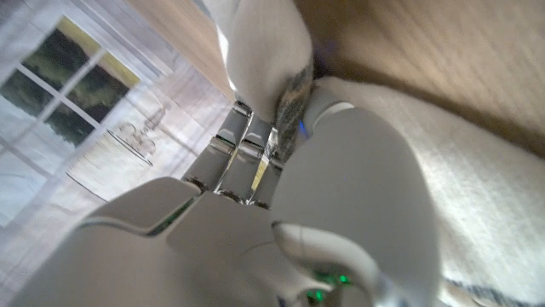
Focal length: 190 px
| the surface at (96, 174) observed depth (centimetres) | 39 |
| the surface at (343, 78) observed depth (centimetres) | 12 |
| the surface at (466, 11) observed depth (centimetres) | 6 |
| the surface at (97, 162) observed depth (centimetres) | 39 |
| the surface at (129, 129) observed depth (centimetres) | 40 |
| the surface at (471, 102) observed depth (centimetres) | 8 |
